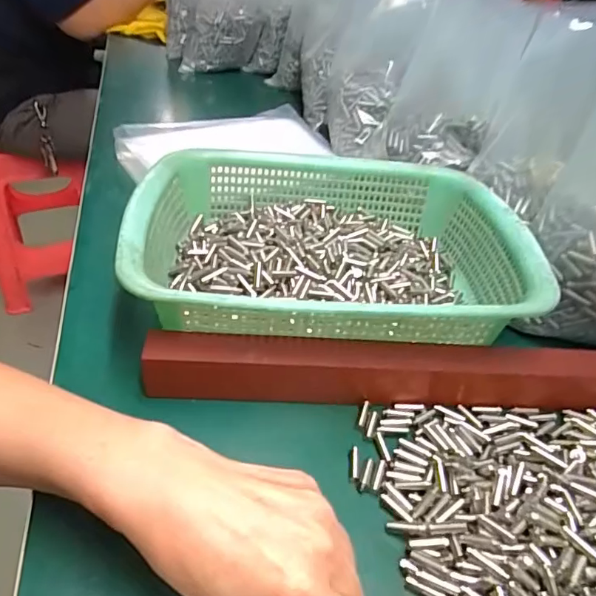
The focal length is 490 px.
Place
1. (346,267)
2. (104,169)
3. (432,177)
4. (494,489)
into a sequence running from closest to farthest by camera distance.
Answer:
(494,489) → (346,267) → (432,177) → (104,169)

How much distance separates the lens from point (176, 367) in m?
0.299

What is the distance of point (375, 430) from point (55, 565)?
191 mm

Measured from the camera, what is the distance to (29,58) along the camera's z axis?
1.005m

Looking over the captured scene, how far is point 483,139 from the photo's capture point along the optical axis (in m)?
0.492

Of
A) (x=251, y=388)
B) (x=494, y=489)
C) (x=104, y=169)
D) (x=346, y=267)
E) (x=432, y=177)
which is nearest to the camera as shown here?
(x=494, y=489)

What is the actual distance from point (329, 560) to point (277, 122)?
56.8 cm

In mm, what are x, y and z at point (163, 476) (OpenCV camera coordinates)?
(-58, 77, 209)

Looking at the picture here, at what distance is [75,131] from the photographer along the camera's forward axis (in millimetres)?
1135

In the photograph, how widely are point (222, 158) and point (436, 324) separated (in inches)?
10.01

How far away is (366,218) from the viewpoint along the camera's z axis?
477 mm

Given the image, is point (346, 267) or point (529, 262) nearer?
point (529, 262)

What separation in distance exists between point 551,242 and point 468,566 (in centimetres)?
24.3

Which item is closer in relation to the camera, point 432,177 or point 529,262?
point 529,262

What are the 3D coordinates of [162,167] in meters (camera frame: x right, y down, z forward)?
(-0.113, -0.109, 0.405)

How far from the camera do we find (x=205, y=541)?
0.194 m

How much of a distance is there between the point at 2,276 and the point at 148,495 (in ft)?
4.858

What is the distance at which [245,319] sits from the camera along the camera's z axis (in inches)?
12.37

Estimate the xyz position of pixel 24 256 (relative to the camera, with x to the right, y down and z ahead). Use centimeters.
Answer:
(-78.0, -11.9, 138.8)

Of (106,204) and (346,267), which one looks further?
(106,204)

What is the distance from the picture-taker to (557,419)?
337 millimetres

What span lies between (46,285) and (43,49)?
2.243 feet

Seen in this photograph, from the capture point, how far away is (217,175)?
17.93 inches
